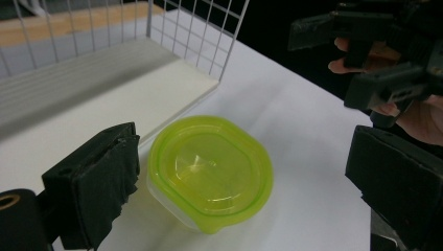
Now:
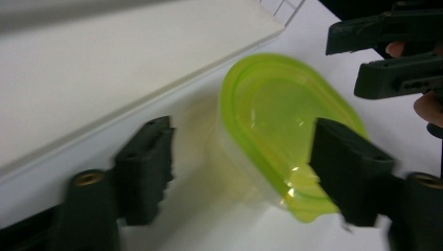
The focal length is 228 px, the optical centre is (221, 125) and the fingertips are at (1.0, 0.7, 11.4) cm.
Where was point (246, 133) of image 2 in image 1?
[169, 182]
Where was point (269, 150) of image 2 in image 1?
[187, 190]
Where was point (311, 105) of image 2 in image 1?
[224, 147]
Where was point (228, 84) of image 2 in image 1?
[154, 150]
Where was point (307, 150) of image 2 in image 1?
[221, 184]
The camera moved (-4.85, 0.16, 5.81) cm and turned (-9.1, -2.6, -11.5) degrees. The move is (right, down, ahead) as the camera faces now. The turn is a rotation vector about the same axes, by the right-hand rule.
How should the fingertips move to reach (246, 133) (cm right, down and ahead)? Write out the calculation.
Same point in image 1: (169, 182)
Lens distortion: small
Corrected for the turn = (169, 182) rotated by (9.1, 2.6, 11.5) degrees = (174, 135)
Disparity in x = 174 - 246 = -72 px
Pixels from centre = 174 - 221 = -47 px
Depth = (focal length * move right - pixels from centre * move ahead) / disparity = (228 * (-4.85) - (-47) * 5.81) / (-72) = (-1105.8 - (-273.07)) / (-72) = -832.73 / (-72) = 11.6 cm
Right of the camera = (x - centre x) * depth / focal length = (246 - 221) * 11.6 / 228 = 1.3 cm
Down from the camera = (y - centre y) * depth / focal length = (133 - 125) * 11.6 / 228 = 0.4 cm
From the fingertips = (right, down, depth) - fingertips = (1.3, 0.4, 11.6) - (1.0, 0.7, 11.4) = (0.3, -0.3, 0.2) cm
Would closing now pinch that exact spot? yes
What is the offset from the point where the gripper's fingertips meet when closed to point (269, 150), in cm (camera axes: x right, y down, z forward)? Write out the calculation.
Same point in image 1: (187, 190)
Lens distortion: small
Corrected for the turn = (187, 190) rotated by (9.1, 2.6, 11.5) degrees = (190, 145)
Disparity in x = 190 - 269 = -79 px
Pixels from centre = 190 - 221 = -31 px
Depth = (focal length * move right - pixels from centre * move ahead) / disparity = (228 * (-4.85) - (-31) * 5.81) / (-79) = (-1105.8 - (-180.11)) / (-79) = -925.69 / (-79) = 11.7 cm
Right of the camera = (x - centre x) * depth / focal length = (269 - 221) * 11.7 / 228 = 2.5 cm
Down from the camera = (y - centre y) * depth / focal length = (150 - 125) * 11.7 / 228 = 1.3 cm
From the fingertips = (right, down, depth) - fingertips = (2.5, 1.3, 11.7) - (1.0, 0.7, 11.4) = (1.5, 0.6, 0.3) cm
Would closing now pinch that exact spot? yes
